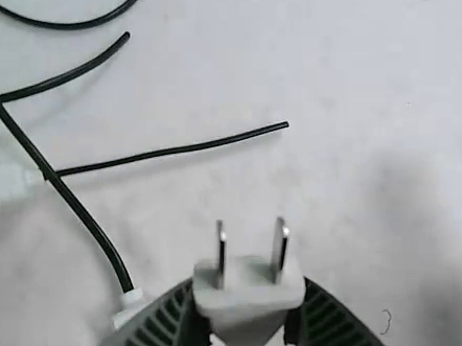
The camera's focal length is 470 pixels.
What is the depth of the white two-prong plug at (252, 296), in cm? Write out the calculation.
Actual size: about 2.7 cm
Edges: (200, 313), (304, 280)
Size in pixels = sqrt((304 - 200)^2 + (313 - 280)^2) = 109 px
Distance from the camera = focal length * actual size / size in pixels = 470 * 2.7 / 109 = 11.6 cm
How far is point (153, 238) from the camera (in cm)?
25.1
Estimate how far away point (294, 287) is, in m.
0.119
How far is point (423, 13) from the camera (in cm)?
30.2
